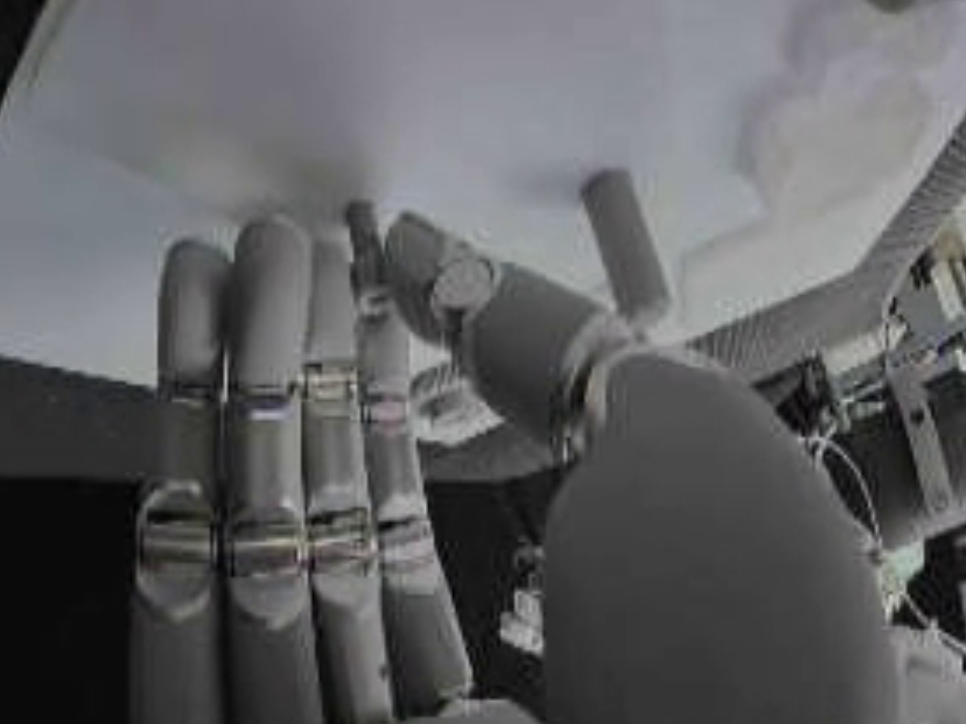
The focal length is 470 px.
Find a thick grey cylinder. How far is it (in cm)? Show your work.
Position in the image: (631, 264)
Edge pixels: (603, 171), (650, 321)
Size in the image = sqrt((650 - 603)^2 + (321 - 171)^2) = 157 px
Actual size ≈ 4.1 cm
Distance = focal length * actual size / size in the image = 470 * 4.1 / 157 = 12.3 cm
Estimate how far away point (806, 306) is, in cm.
37.9
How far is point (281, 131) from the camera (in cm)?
9.4
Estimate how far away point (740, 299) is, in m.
0.299
